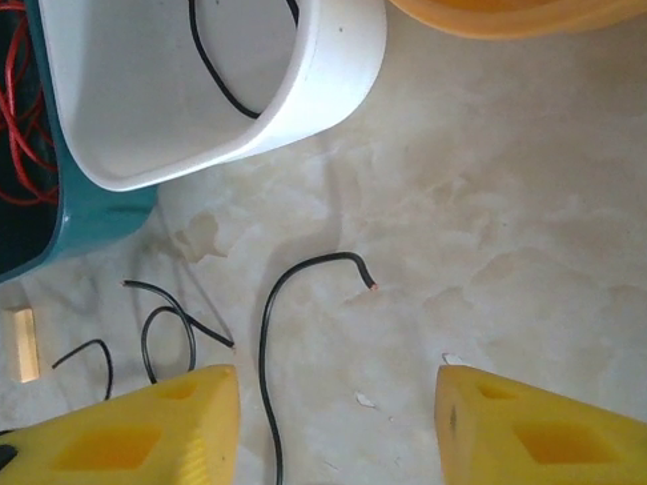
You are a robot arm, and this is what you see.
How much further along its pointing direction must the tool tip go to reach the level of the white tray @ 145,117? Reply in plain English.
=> The white tray @ 145,117 lies ahead of the gripper tips, along the gripper axis, by 19.5 cm.
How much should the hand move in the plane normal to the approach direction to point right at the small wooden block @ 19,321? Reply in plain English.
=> The sideways and vertical offset from the gripper's axis to the small wooden block @ 19,321 is 26.2 cm left and 21.1 cm down.
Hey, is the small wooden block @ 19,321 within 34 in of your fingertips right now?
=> Yep
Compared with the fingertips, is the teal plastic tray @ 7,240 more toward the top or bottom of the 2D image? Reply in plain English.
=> The teal plastic tray @ 7,240 is closer to the top edge than the fingertips.
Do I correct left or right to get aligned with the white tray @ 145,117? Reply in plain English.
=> To line up with the white tray @ 145,117, the gripper must shift left.
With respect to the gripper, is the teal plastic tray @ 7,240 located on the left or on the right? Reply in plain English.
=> With respect to the fingers, the teal plastic tray @ 7,240 is located on the left.
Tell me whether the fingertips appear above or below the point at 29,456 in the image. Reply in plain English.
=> In the image, the fingertips are above the point at 29,456.
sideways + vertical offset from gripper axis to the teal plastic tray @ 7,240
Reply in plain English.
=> In gripper coordinates, pointing the fingers straight at the teal plastic tray @ 7,240 calls for a shift of 22.7 cm left and 11.4 cm down.
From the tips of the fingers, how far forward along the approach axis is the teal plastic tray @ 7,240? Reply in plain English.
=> Measured along the approach axis, the fingertips are short of the teal plastic tray @ 7,240 by 24.2 cm.
